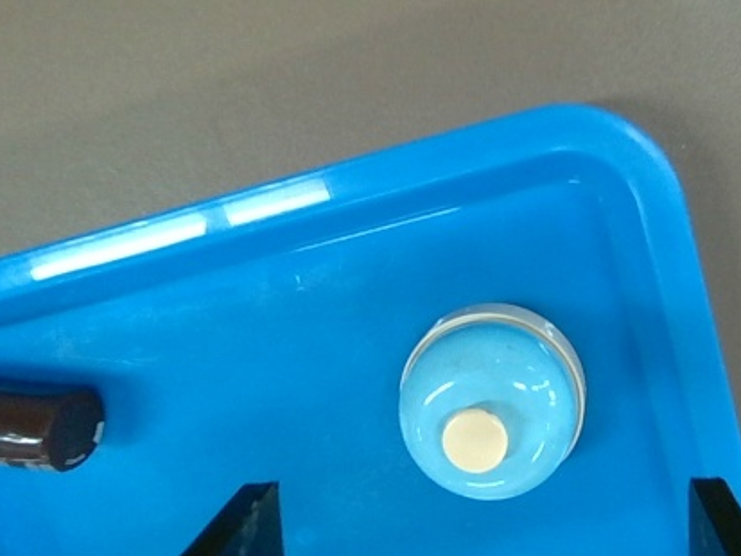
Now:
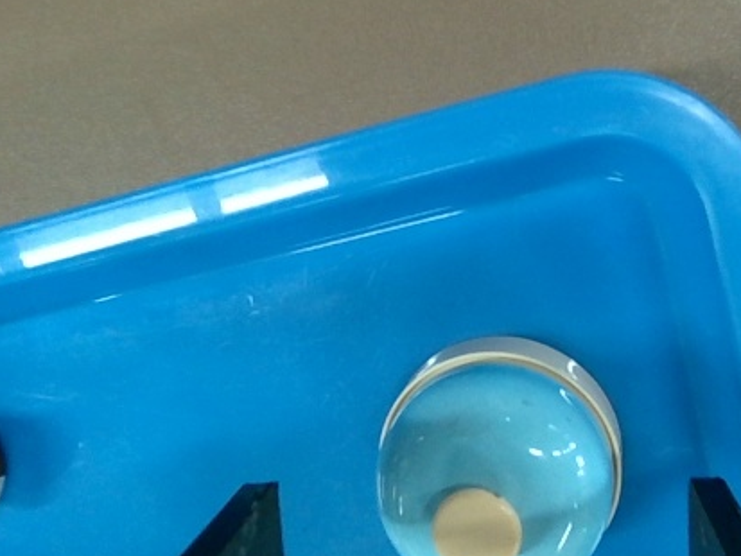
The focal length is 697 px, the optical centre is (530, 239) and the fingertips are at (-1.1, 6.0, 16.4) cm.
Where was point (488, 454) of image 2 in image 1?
[482, 385]
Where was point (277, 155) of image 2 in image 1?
[315, 169]
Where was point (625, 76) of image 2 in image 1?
[576, 107]
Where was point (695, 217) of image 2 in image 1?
[631, 211]
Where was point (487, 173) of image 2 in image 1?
[477, 179]
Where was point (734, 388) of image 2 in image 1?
[663, 337]
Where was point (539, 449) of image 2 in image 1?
[521, 383]
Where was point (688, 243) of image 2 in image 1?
[628, 229]
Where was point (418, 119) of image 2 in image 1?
[425, 141]
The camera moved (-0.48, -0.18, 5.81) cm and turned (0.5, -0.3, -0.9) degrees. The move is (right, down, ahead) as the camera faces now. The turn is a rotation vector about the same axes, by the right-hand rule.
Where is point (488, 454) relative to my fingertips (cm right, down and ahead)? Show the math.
In image 1: (482, 385)
Lens distortion: small
Without the rotation = (482, 385) rotated by (-0.5, 0.3, 0.9) degrees = (483, 391)
Shift in y = 391 - 454 = -63 px
Pixels from centre = 391 - 239 = 152 px
Depth = (focal length * move down - pixels from centre * move ahead) / shift = (697 * (-0.18) - 152 * 5.81) / (-63) = (-125.46 - 883.12) / (-63) = -1008.58 / (-63) = 16.0 cm
Right of the camera = (x - centre x) * depth / focal length = (488 - 530) * 16.0 / 697 = -1.0 cm
Down from the camera = (y - centre y) * depth / focal length = (454 - 239) * 16.0 / 697 = 4.9 cm
Offset = (right, down, depth) - fingertips = (-1.0, 4.9, 16.0) - (-1.1, 6.0, 16.4) = (0.1, -1.1, -0.4) cm
Between the fingers? maybe
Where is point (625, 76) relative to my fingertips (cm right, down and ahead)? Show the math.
In image 1: (576, 107)
Lens distortion: small
Without the rotation = (576, 107) rotated by (-0.5, 0.3, 0.9) degrees = (582, 114)
Shift in x = 582 - 625 = -43 px
Pixels from centre = 582 - 530 = 52 px
Depth = (focal length * move right - pixels from centre * move ahead) / shift = (697 * (-0.48) - 52 * 5.81) / (-43) = (-334.56 - 302.12) / (-43) = -636.68 / (-43) = 14.8 cm
Right of the camera = (x - centre x) * depth / focal length = (625 - 530) * 14.8 / 697 = 2.0 cm
Down from the camera = (y - centre y) * depth / focal length = (76 - 239) * 14.8 / 697 = -3.5 cm
Offset = (right, down, depth) - fingertips = (2.0, -3.5, 14.8) - (-1.1, 6.0, 16.4) = (3.1, -9.5, -1.6) cm
Between the fingers? no
